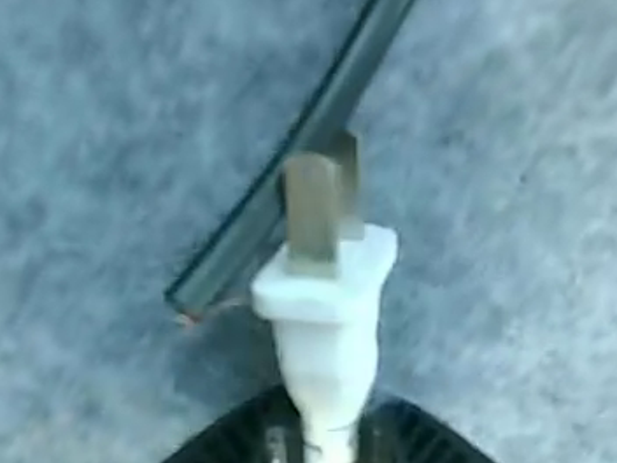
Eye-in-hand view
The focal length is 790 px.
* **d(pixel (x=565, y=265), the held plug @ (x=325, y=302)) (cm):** 4.0
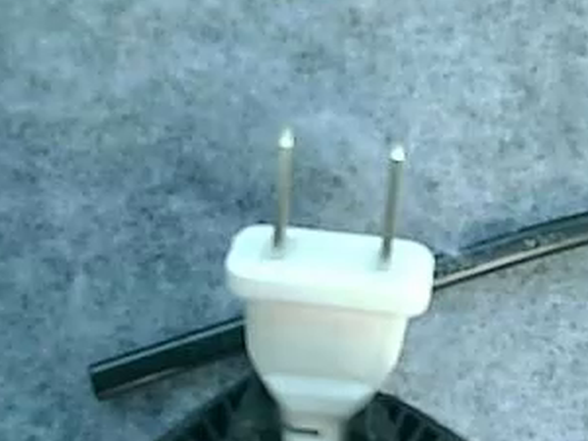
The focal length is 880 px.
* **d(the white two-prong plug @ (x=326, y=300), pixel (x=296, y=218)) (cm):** 3.6
